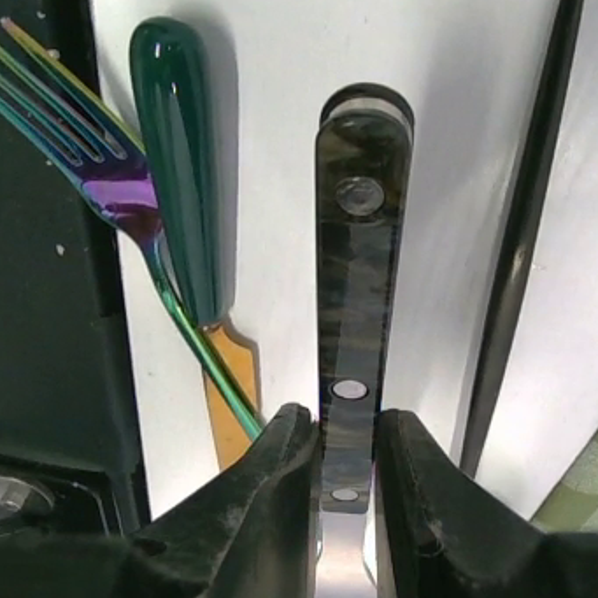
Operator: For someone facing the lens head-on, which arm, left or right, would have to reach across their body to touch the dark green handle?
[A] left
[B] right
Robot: A
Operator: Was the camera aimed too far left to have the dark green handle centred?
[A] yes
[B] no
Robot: B
